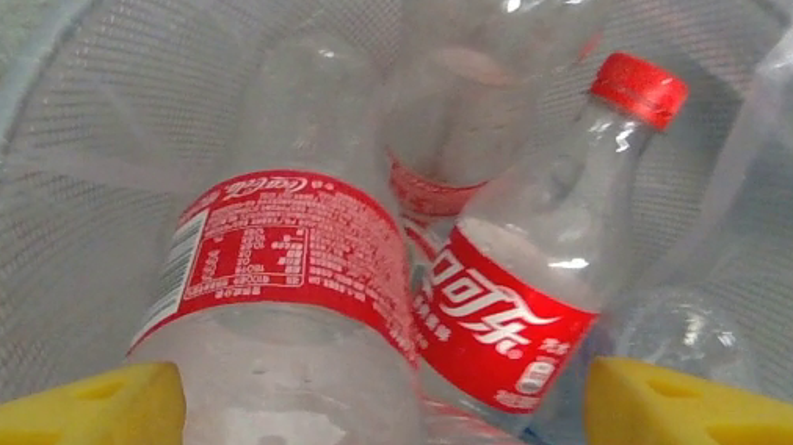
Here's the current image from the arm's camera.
Say right or left: where is the red-capped bottle at (533, 260) relative to the gripper jaws in the photo?
Right.

Should the gripper translate right or left in the image frame to decrease separation from the red cap at (632, 83)?
Right.

Does the red-capped bottle at (533, 260) need to move down or up in the image so that it reaches the red cap at (632, 83)?
Up.

